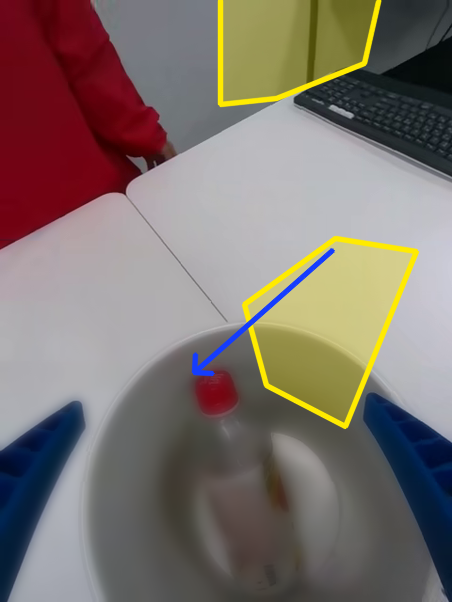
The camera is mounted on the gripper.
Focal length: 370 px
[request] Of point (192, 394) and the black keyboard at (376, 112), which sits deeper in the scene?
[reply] the black keyboard at (376, 112)
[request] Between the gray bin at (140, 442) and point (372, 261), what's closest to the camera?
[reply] the gray bin at (140, 442)
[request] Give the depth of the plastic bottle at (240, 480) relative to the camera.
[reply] 25.8 centimeters
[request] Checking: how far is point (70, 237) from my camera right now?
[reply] 66.8 centimeters
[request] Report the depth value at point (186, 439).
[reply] 33.9 centimeters
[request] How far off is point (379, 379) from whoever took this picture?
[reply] 23.6 centimeters
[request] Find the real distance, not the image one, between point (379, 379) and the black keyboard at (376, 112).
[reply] 66.1 centimeters
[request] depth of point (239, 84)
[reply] 159.4 centimeters
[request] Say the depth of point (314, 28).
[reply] 156.4 centimeters
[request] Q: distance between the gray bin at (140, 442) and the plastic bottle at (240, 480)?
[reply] 7.9 centimeters
